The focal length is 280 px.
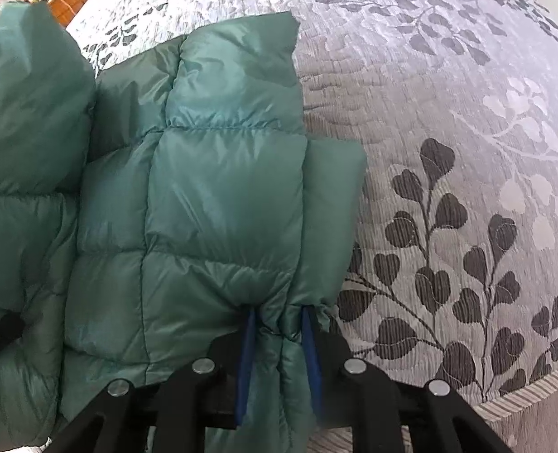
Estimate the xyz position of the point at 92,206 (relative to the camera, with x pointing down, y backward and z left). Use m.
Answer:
(-0.011, -0.105, 0.084)

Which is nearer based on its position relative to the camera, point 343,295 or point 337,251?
point 337,251

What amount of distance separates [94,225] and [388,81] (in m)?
0.190

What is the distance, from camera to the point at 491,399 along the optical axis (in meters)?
0.099

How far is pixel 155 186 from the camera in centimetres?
10.0

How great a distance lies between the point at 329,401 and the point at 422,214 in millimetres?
110

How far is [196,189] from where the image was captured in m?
0.097

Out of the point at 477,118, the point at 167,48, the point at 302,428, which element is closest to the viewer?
the point at 302,428

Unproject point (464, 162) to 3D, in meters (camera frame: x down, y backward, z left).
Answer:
(-0.040, -0.136, -0.110)

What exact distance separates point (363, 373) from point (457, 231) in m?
0.104

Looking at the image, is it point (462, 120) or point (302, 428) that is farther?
point (462, 120)

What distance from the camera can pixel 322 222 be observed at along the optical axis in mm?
107

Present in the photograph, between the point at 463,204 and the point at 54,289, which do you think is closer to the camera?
the point at 54,289

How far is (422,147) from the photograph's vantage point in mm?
143

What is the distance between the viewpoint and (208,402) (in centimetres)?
5.9

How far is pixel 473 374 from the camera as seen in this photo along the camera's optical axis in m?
0.107

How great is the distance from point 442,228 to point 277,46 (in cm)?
12.3

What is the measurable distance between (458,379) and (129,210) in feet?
0.585

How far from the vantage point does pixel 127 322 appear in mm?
94

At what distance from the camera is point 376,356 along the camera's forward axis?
0.122 m

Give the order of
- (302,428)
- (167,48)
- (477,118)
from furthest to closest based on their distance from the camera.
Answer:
(477,118), (167,48), (302,428)

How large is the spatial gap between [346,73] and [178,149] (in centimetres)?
13.1

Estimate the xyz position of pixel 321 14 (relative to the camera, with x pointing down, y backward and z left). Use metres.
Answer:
(-0.186, -0.188, -0.037)
